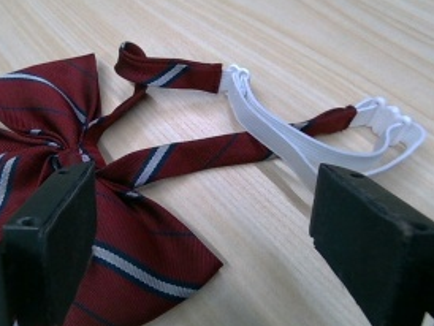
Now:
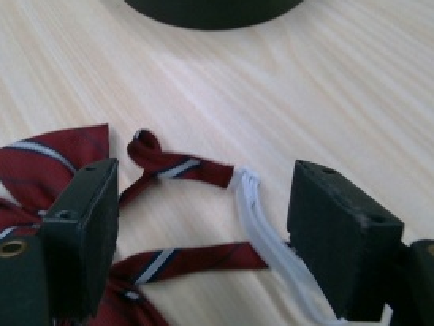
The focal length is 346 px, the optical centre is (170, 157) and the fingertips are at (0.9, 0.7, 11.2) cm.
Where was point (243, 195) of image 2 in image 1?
[234, 88]
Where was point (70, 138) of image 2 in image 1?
[57, 68]
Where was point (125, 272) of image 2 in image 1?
[123, 175]
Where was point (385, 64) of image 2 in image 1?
out of view
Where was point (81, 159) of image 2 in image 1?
[70, 85]
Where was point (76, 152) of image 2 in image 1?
[65, 79]
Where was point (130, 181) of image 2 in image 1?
[120, 101]
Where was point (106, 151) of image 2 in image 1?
[94, 75]
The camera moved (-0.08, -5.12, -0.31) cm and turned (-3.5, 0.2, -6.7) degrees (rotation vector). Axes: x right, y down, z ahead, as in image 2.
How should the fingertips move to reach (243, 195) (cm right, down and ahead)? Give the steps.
Same point in image 1: (234, 88)
Lens distortion: small
With the camera's turn undone = (234, 88) rotated by (3.5, -0.2, 6.7) degrees = (243, 74)
Parallax in y = 74 - 195 = -121 px
Pixels from centre = 74 - 157 = -83 px
Depth = (focal length * move down - pixels from centre * move ahead) / parallax = (346 * (-5.12) - (-83) * (-0.31)) / (-121) = (-1771.52 - 25.73) / (-121) = -1797.25 / (-121) = 14.9 cm
Right of the camera = (x - centre x) * depth / focal length = (243 - 170) * 14.9 / 346 = 3.1 cm
Down from the camera = (y - centre y) * depth / focal length = (195 - 157) * 14.9 / 346 = 1.6 cm
Offset = (right, down, depth) - fingertips = (3.1, 1.6, 14.9) - (0.9, 0.7, 11.2) = (2.2, 0.9, 3.7) cm
Between the fingers? no
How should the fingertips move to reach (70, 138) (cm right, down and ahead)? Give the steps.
Same point in image 1: (57, 68)
Lens distortion: small
With the camera's turn undone = (57, 68) rotated by (3.5, -0.2, 6.7) degrees = (66, 32)
Parallax in y = 32 - 138 = -106 px
Pixels from centre = 32 - 157 = -125 px
Depth = (focal length * move down - pixels from centre * move ahead) / parallax = (346 * (-5.12) - (-125) * (-0.31)) / (-106) = (-1771.52 - 38.75) / (-106) = -1810.27 / (-106) = 17.1 cm
Right of the camera = (x - centre x) * depth / focal length = (70 - 170) * 17.1 / 346 = -4.9 cm
Down from the camera = (y - centre y) * depth / focal length = (138 - 157) * 17.1 / 346 = -0.9 cm
Offset = (right, down, depth) - fingertips = (-4.9, -0.9, 17.1) - (0.9, 0.7, 11.2) = (-5.8, -1.6, 5.9) cm
Between the fingers? no
